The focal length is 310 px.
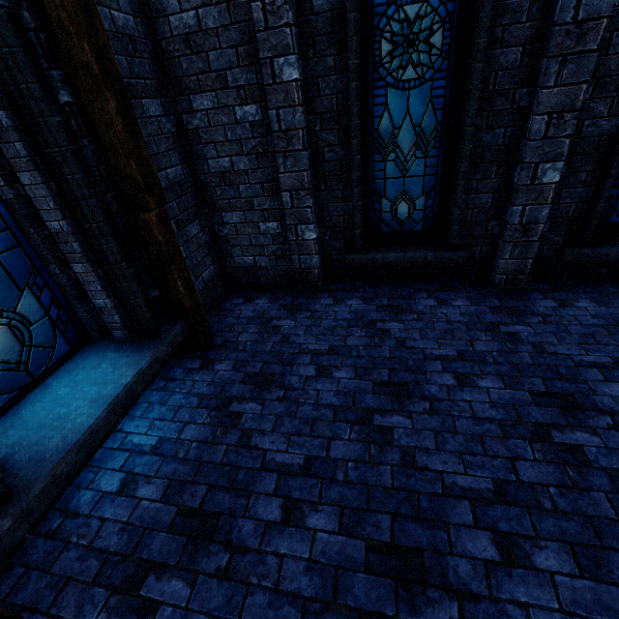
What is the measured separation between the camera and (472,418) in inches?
113

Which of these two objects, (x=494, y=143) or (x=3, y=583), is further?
(x=494, y=143)

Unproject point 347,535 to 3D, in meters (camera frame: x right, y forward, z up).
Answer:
(0.27, 2.22, -1.62)

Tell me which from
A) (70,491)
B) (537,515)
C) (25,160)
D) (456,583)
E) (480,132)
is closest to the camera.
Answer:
(456,583)

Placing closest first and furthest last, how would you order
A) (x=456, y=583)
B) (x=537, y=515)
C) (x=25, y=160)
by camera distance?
(x=456, y=583) → (x=537, y=515) → (x=25, y=160)

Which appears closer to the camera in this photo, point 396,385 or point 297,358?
point 396,385

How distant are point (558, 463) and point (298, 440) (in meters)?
2.13

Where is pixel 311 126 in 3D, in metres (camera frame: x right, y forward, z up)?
(0.03, 4.06, 2.41)

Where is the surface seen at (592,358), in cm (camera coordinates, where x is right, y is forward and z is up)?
(301, 329, -52)

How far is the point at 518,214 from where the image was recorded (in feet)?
12.9

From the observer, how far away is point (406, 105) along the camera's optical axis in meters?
3.94

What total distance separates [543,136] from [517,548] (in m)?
3.96

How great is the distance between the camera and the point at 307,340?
4.08m

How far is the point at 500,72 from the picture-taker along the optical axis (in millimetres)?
3412

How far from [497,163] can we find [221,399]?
4.40 m

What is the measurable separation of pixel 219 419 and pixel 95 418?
107 cm

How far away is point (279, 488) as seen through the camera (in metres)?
2.55

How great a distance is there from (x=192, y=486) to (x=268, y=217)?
3563 millimetres

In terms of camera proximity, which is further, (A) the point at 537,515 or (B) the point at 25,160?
(B) the point at 25,160

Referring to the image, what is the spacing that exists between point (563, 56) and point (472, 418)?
3.65 metres

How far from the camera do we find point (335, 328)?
13.9 feet

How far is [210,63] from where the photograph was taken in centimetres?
372

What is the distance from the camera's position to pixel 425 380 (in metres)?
3.31
